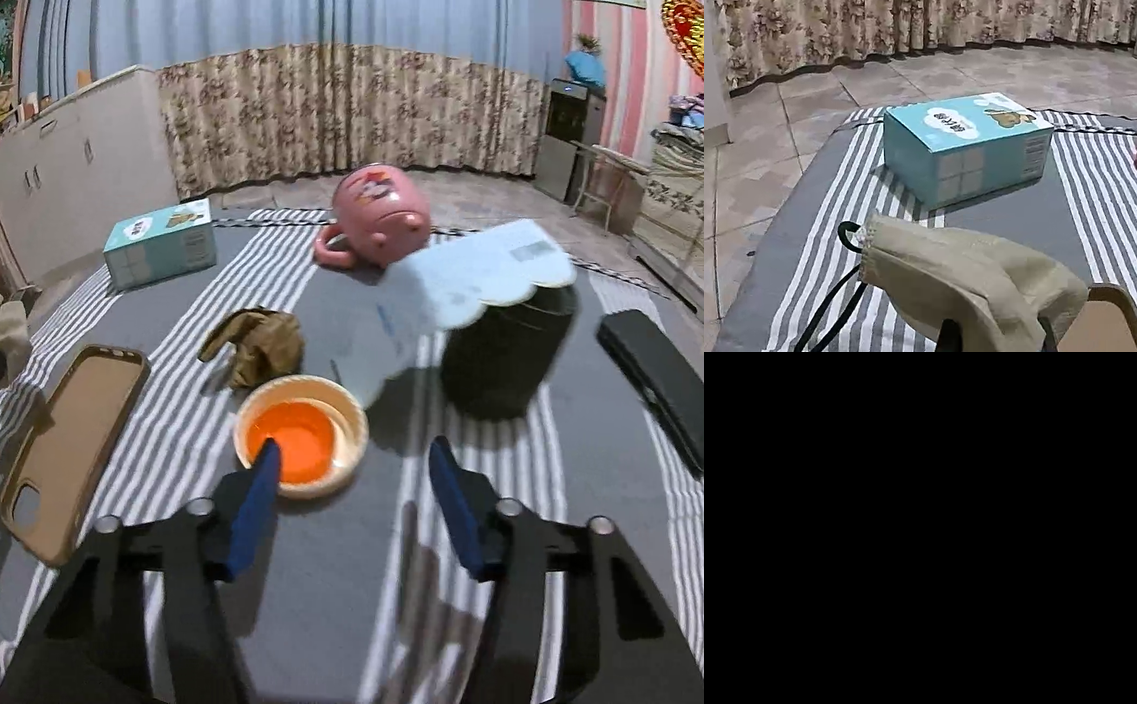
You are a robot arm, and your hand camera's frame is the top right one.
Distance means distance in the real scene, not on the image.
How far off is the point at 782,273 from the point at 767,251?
2.6cm

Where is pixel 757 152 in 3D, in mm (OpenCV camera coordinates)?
(-603, -101, 1405)

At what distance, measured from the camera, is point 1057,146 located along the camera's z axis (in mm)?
352

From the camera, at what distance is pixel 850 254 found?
0.233 metres

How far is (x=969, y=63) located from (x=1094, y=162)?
1.976m

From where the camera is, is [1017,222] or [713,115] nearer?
[1017,222]

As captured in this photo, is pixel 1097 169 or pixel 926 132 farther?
pixel 1097 169

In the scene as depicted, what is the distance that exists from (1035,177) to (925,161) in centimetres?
10.1

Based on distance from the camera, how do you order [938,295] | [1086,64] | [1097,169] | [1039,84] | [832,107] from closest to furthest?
1. [938,295]
2. [1097,169]
3. [832,107]
4. [1039,84]
5. [1086,64]

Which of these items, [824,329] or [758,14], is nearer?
[824,329]

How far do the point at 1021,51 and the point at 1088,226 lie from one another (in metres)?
2.404

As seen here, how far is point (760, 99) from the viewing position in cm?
186.1

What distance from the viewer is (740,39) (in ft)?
5.955

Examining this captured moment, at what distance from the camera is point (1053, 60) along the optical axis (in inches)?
90.82

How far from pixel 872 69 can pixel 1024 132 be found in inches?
77.01

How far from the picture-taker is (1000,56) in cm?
232.5

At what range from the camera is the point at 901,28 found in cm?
217.8

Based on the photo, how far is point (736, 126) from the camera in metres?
1.614

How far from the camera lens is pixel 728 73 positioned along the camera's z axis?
6.070ft

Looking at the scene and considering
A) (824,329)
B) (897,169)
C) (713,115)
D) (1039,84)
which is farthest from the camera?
(1039,84)

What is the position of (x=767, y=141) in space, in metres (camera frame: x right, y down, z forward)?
(-0.590, -0.143, 1.473)

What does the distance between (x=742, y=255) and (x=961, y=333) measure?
99.2 cm

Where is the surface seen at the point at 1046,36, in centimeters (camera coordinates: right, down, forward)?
(81.9, -96.9, 255.3)
